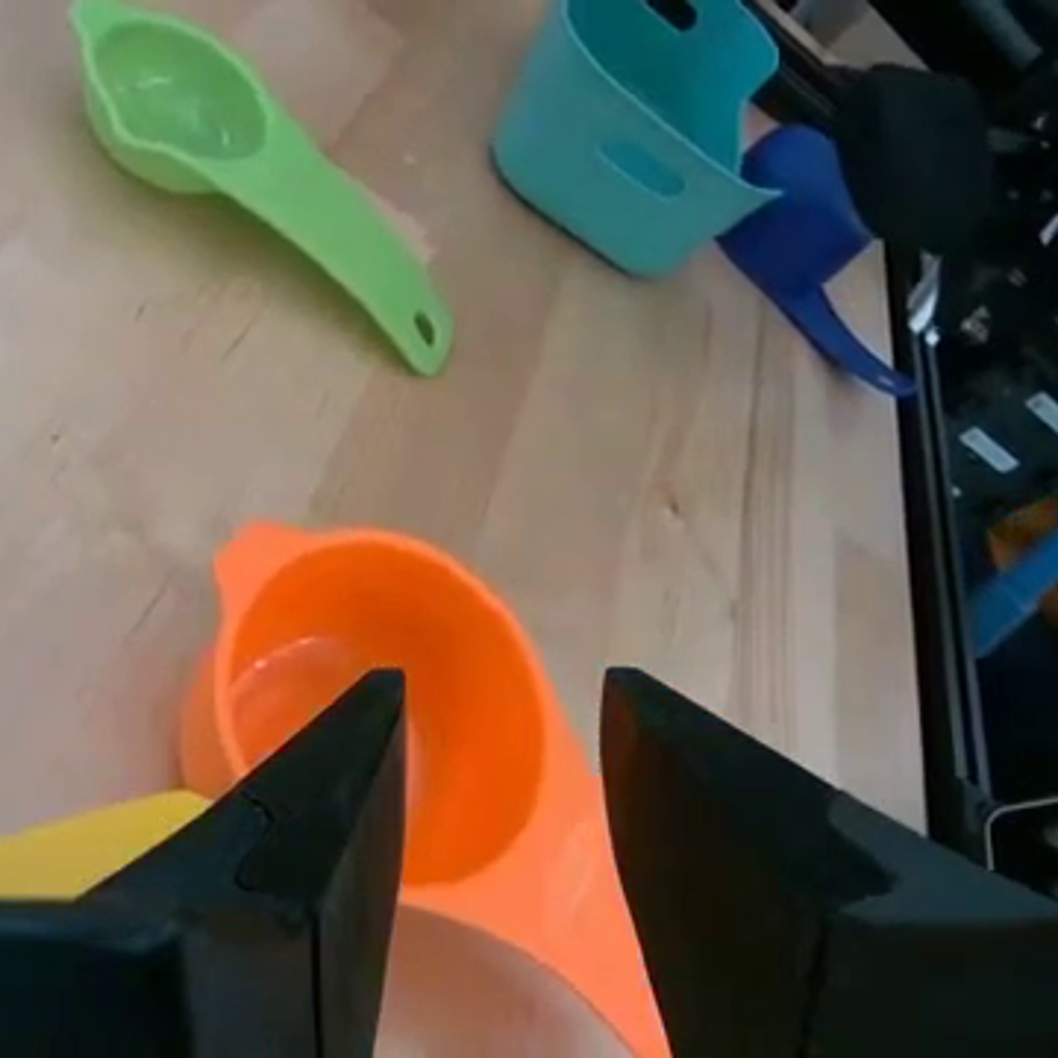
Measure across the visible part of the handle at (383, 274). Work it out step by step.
Actual span ≈ 7.7 cm
Edges: (259, 156), (451, 338)
Span in the image = √((451 - 259)² + (338 - 156)²) = 265 px
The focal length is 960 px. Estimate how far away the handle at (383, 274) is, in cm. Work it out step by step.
Distance from the camera = focal length × actual span / span in the image = 960 × 7.7 / 265 = 27.9 cm
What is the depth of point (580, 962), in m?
0.17
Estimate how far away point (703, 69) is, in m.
0.43
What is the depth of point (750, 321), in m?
0.42
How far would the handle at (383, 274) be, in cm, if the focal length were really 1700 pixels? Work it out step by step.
Distance from the camera = focal length × actual span / span in the image = 1700 × 7.7 / 265 = 49.4 cm
